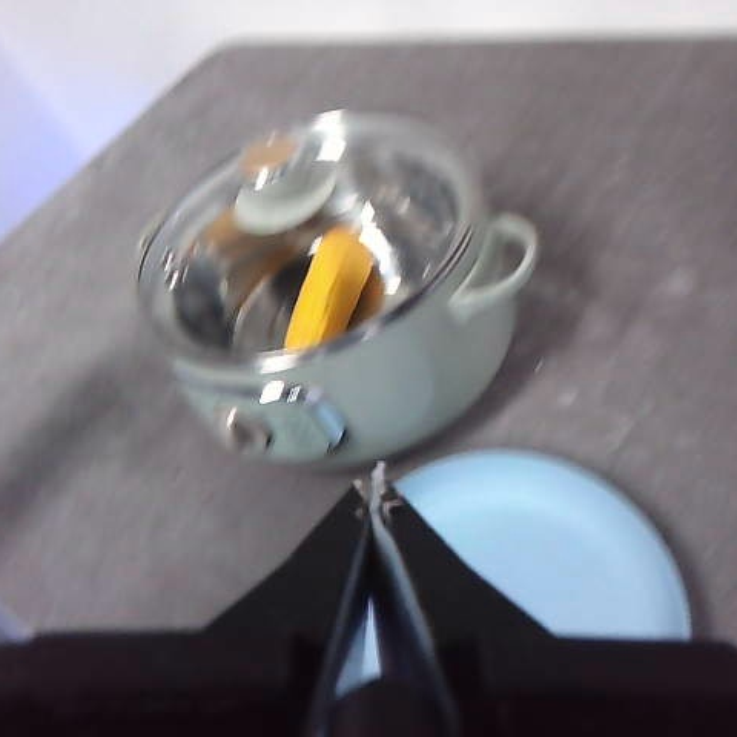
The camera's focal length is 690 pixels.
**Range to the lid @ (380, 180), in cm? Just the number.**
52.0

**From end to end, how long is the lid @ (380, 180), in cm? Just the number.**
22.3

